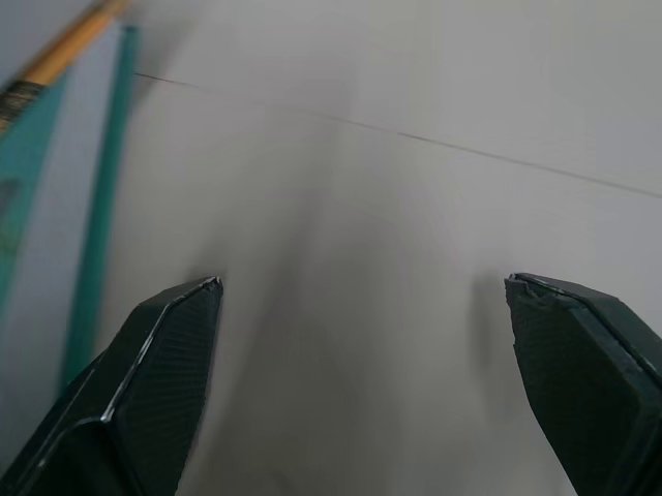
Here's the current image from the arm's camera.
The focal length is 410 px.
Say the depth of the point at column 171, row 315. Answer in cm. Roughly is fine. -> Around 7 cm.
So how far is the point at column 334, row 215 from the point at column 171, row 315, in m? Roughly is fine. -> Around 0.06 m.
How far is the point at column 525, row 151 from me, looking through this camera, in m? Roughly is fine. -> Around 0.14 m.
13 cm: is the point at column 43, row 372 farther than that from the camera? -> No.
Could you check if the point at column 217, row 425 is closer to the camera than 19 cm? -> Yes.
